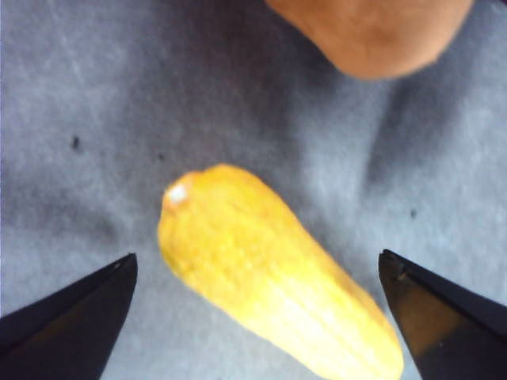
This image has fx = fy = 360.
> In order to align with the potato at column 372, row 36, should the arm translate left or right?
Easy: right.
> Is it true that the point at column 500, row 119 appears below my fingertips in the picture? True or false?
False.
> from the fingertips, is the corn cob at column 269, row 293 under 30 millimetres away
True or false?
true
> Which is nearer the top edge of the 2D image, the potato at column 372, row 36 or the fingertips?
The potato at column 372, row 36 is nearer the top of the 2D image than the fingertips.
